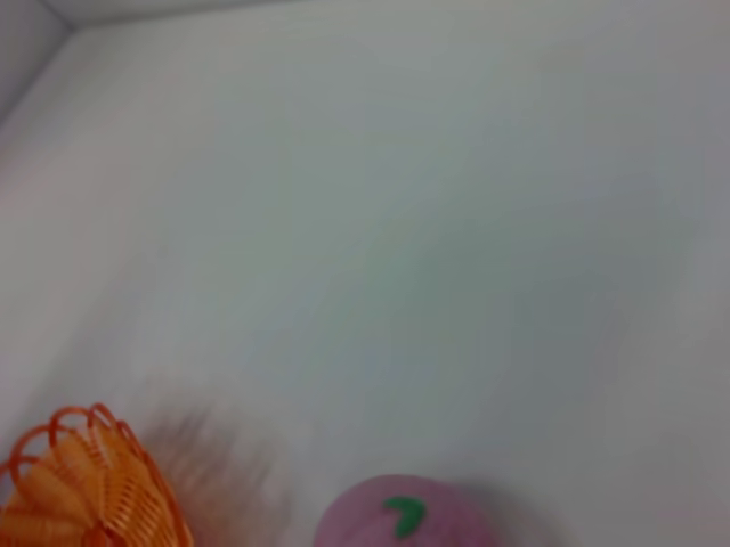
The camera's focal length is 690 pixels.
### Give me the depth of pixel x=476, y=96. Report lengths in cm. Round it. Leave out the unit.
40

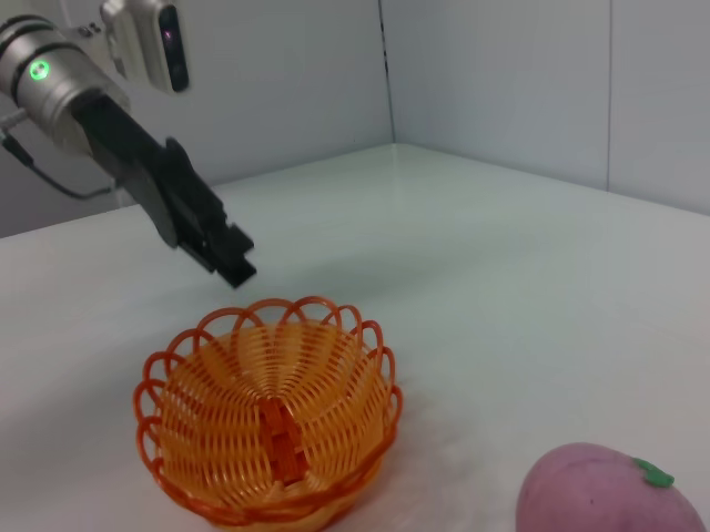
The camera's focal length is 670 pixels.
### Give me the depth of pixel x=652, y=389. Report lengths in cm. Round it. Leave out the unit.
35

